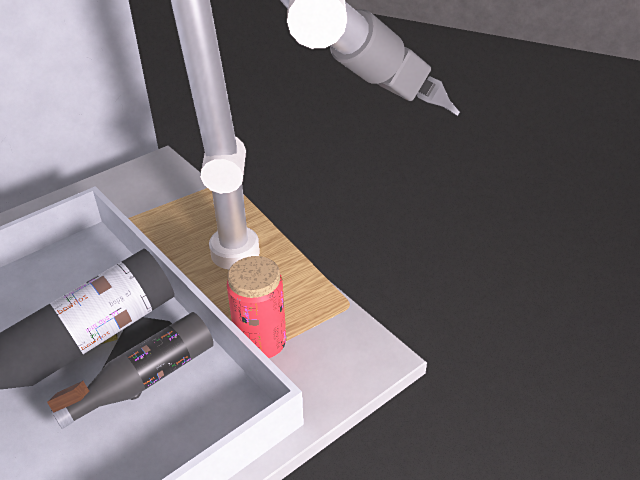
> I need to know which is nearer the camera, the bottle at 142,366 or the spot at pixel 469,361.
the bottle at 142,366
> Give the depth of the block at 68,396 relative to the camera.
~86.1 centimetres
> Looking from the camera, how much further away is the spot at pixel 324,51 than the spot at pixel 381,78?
~296.3 centimetres
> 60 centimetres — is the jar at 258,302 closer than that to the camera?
no
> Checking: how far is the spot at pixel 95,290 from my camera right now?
~95.8 centimetres
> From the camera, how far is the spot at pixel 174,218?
~126.8 centimetres
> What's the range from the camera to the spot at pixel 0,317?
~107.8 centimetres
